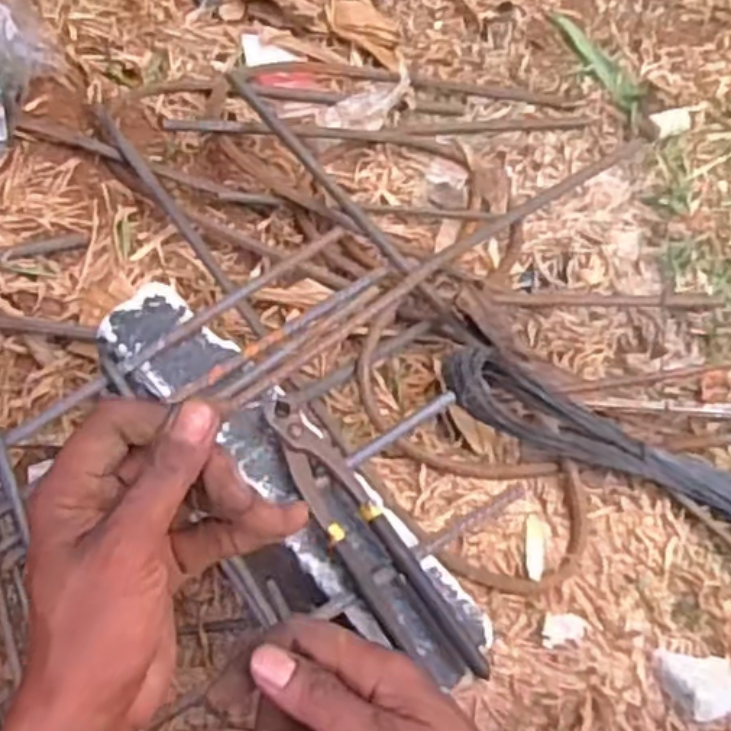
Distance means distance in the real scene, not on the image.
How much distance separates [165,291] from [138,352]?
0.195 feet

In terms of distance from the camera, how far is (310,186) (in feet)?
3.34

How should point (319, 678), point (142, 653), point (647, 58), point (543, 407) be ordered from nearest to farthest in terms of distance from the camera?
point (142, 653) → point (319, 678) → point (543, 407) → point (647, 58)

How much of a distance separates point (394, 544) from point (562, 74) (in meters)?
0.83

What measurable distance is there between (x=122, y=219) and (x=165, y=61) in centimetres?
24.6

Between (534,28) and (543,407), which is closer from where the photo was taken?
(543,407)

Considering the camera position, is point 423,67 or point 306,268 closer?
point 306,268

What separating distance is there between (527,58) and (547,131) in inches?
4.86

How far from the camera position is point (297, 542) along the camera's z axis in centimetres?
63.1

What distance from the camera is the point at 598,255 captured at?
1.11 m

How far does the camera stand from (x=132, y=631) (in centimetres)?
35.2

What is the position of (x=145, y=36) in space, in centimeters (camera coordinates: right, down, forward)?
(-26.9, -40.4, 105.6)

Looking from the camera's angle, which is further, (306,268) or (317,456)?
(306,268)

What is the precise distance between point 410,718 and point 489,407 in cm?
50.6

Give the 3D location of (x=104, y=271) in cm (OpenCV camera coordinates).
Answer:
(-26.8, -9.7, 89.2)

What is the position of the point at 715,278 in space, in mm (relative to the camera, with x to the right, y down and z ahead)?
(400, -103, 1095)

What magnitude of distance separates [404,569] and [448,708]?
22.3 cm

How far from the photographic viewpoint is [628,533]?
94.2cm

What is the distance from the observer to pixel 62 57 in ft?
3.06

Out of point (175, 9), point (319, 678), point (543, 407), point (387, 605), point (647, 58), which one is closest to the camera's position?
point (319, 678)

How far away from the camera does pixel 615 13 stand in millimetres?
1297

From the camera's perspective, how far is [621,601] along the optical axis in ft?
2.96

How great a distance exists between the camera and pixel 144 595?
1.167 feet
